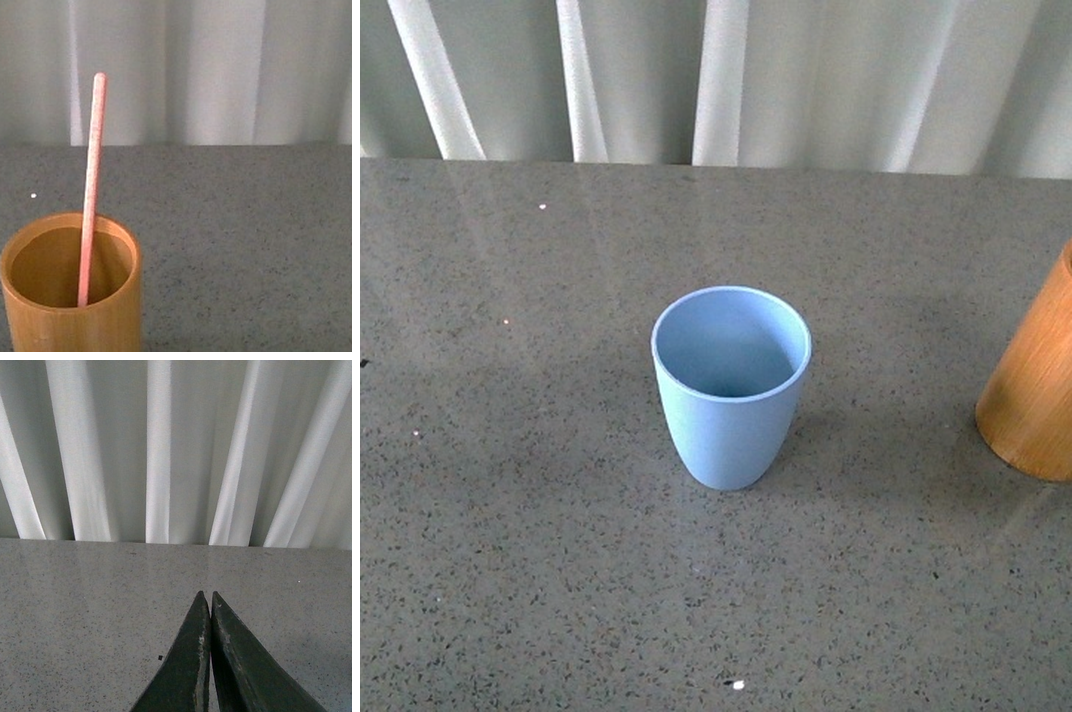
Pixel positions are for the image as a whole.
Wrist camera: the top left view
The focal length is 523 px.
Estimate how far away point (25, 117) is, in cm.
66.2
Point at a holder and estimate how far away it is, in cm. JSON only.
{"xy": [72, 325], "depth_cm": 27.5}
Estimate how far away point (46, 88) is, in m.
0.642
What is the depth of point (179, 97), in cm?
64.1
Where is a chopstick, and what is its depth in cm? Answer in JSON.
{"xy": [90, 185], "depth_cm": 32.5}
